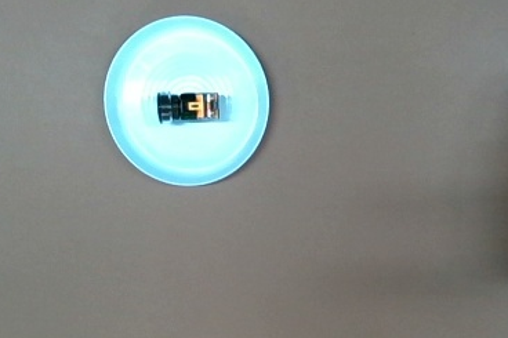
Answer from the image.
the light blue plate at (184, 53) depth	23.4 in
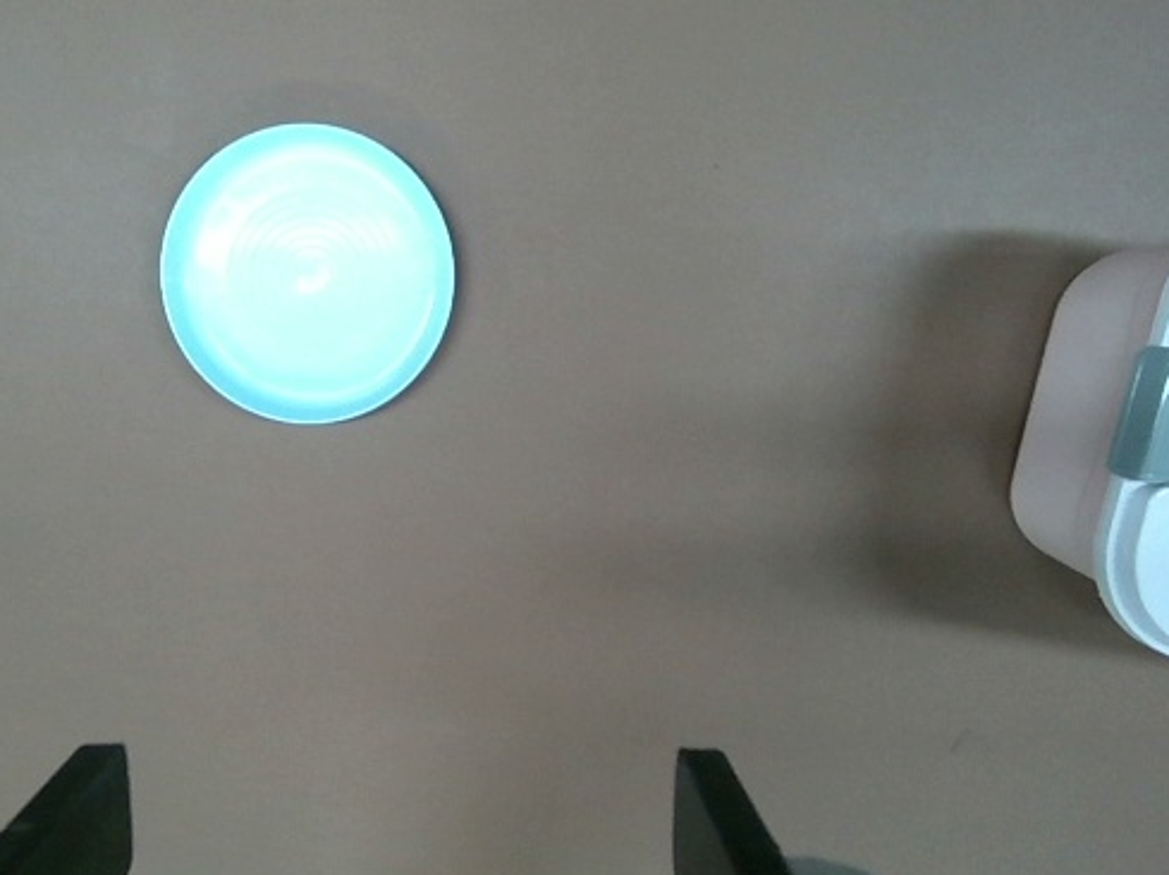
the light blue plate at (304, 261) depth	23.1 in
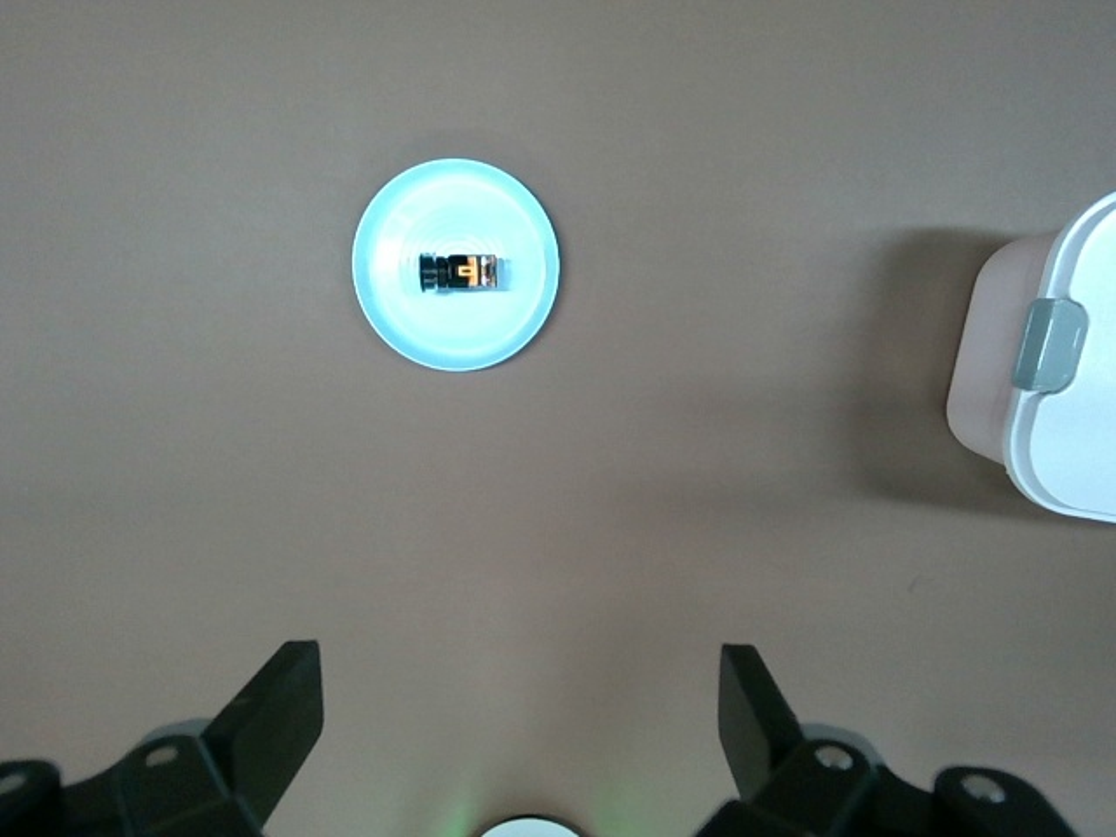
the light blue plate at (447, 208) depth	23.7 in
